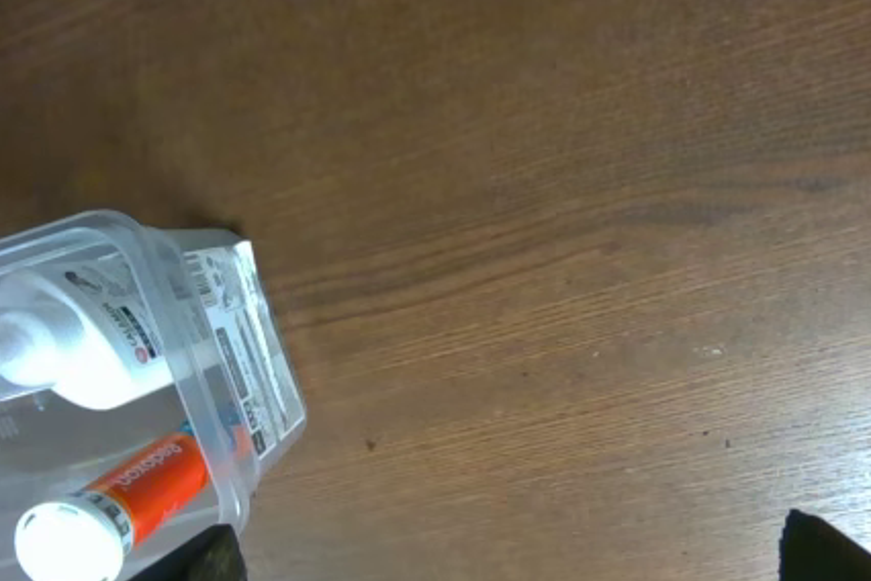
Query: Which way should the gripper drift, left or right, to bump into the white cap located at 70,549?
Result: Left
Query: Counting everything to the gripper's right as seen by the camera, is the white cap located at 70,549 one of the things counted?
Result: No
